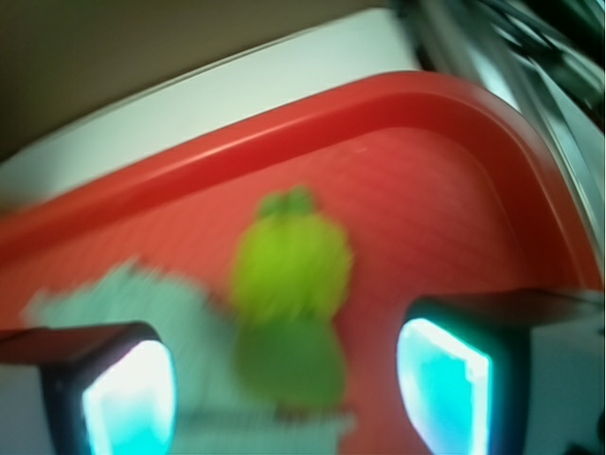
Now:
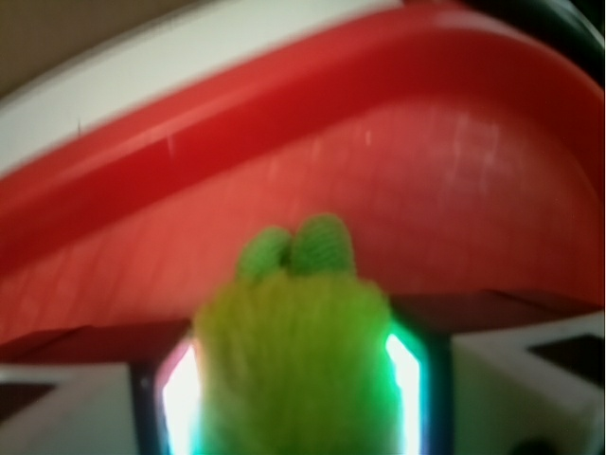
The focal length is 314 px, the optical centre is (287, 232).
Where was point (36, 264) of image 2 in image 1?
[159, 203]
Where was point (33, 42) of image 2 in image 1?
[151, 59]
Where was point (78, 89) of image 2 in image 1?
[180, 95]
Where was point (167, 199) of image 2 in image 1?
[238, 173]
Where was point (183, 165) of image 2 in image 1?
[250, 155]
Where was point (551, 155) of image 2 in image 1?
[473, 168]
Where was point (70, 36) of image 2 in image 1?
[176, 57]
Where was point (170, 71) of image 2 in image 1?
[242, 90]
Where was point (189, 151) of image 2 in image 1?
[255, 147]
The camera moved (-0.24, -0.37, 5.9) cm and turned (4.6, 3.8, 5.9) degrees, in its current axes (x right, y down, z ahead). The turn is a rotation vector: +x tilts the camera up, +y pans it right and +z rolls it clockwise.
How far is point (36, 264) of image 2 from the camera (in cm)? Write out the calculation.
In image 1: (159, 203)
Lens distortion: too large to triangulate
Depth by eye ≈ 7.6 cm
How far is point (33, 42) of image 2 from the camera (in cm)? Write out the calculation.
In image 1: (151, 59)
Lens distortion: too large to triangulate
Depth by eye ≈ 8.9 cm
